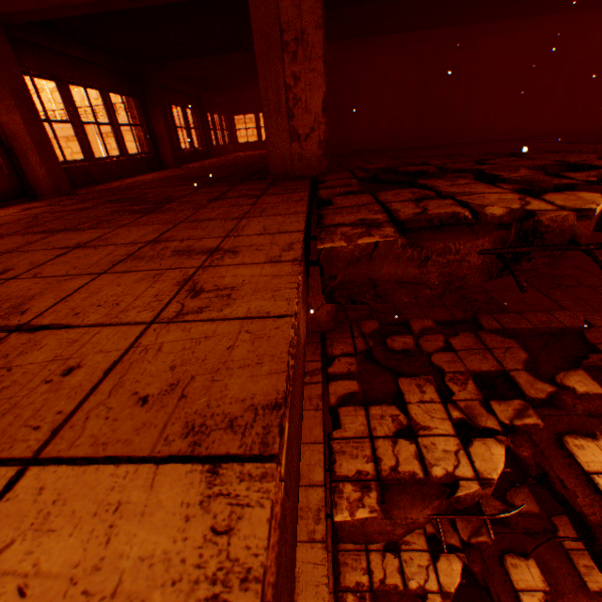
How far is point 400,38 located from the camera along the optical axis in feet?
25.5

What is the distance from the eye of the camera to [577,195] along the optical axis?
7.50 feet

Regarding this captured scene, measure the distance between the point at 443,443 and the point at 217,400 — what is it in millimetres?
3956

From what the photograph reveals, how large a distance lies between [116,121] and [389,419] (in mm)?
9069

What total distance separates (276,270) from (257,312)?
41cm

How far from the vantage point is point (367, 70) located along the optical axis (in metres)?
8.12

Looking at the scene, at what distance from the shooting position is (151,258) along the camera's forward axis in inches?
72.6

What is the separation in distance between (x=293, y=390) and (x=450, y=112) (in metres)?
10.3

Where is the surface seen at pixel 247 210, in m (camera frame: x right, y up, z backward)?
(-0.51, 0.87, -2.88)

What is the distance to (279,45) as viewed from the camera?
13.3 ft

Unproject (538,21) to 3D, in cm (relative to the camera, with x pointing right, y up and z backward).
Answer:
(593, 698, -751)

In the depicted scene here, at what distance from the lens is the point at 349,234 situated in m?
1.91

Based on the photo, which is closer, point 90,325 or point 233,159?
point 90,325

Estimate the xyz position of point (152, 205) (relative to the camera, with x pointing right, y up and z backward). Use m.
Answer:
(-1.78, 1.15, -3.61)

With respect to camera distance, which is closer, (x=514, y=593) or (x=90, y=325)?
(x=90, y=325)

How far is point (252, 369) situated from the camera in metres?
0.87

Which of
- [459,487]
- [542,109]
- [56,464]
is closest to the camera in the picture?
[56,464]

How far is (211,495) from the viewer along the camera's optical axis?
22.3 inches

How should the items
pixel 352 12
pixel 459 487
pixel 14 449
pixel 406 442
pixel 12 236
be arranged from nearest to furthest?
pixel 14 449
pixel 12 236
pixel 459 487
pixel 406 442
pixel 352 12

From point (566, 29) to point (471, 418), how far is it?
398 inches

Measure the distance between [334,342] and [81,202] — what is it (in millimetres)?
4681

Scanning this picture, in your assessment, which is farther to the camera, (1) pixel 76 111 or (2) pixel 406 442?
(1) pixel 76 111

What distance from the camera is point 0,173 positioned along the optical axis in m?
4.74
